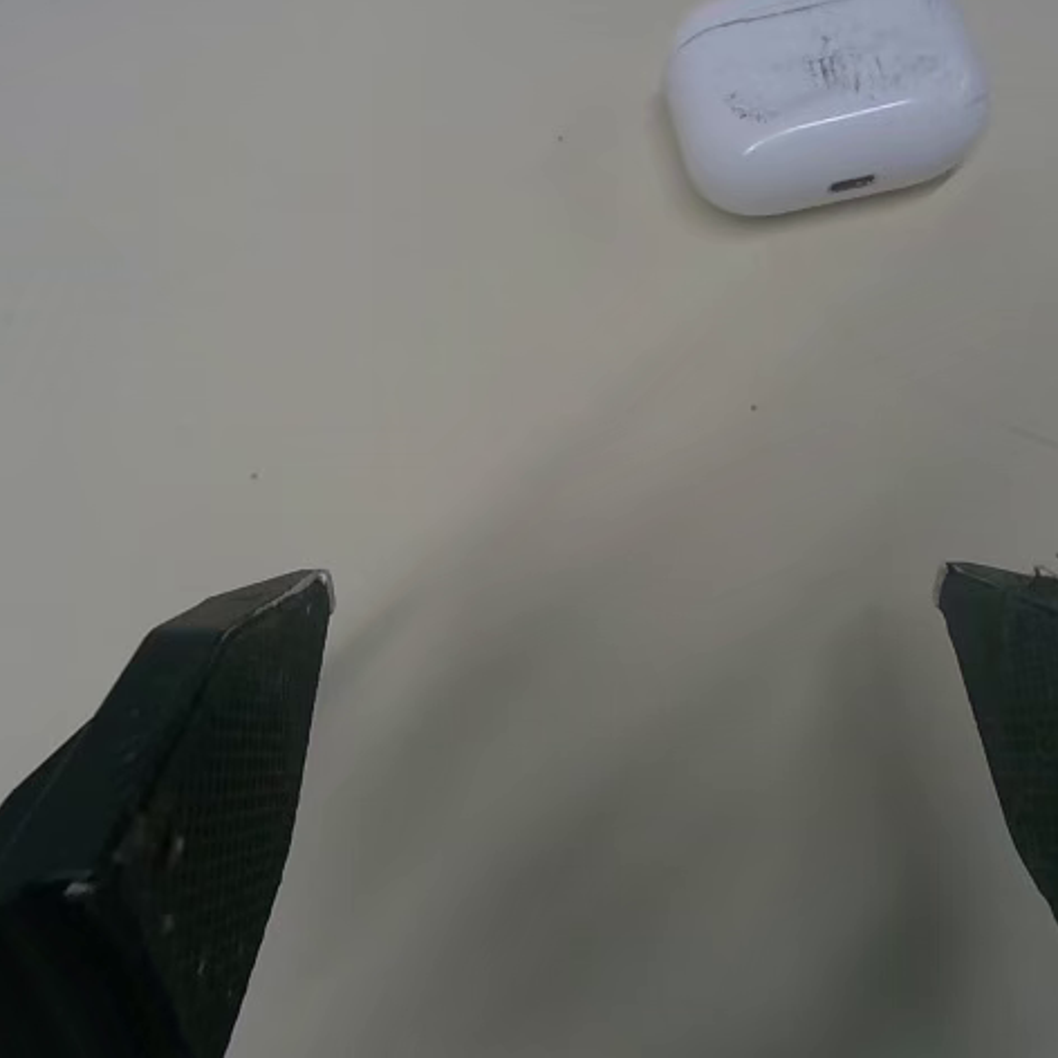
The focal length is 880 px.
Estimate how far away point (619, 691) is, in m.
0.121
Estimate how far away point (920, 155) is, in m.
0.137
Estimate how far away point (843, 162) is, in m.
0.137
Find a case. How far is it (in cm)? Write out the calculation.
Position in the image: (828, 97)
Edge pixels: (671, 119), (979, 56)
Span in the image = sqrt((979 - 671)^2 + (119 - 56)^2) = 314 px
Real span: about 4.8 cm
Distance from the camera = focal length * real span / span in the image = 880 * 4.8 / 314 = 13.5 cm
